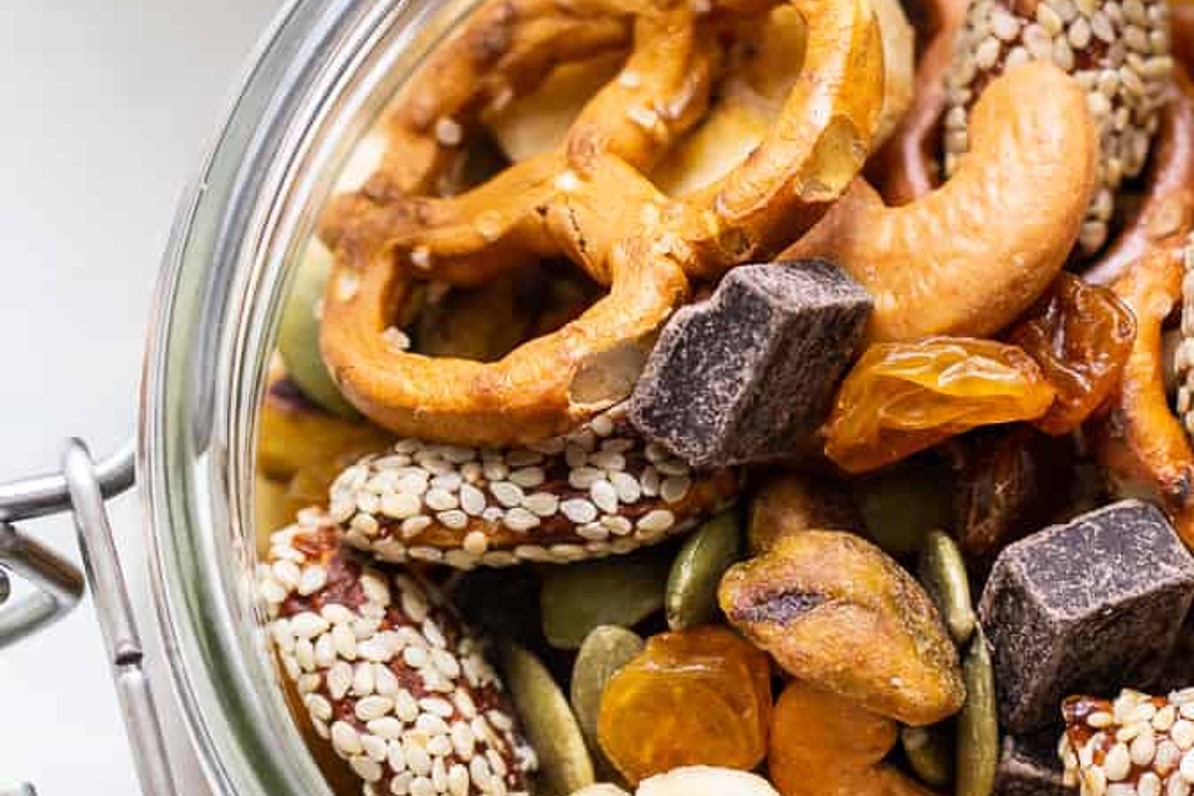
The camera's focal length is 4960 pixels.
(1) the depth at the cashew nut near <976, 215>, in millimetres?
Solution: 288
